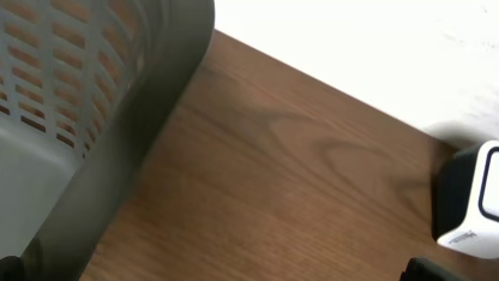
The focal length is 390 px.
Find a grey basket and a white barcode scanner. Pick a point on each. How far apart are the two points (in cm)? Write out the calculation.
Grey basket: pixel (5, 30), depth: about 25.6 cm
White barcode scanner: pixel (487, 180), depth: about 43.8 cm
Offset in the image plane: about 46.6 cm
Depth offset = 43.8 - 25.6 = 18.2 cm
Distance = sqrt(offset in the image plane^2 + depth offset^2) = sqrt(46.6^2 + 18.2^2) = 50.0 cm
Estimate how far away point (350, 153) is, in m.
0.499
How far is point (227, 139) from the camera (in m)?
0.460
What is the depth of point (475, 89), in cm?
46.2
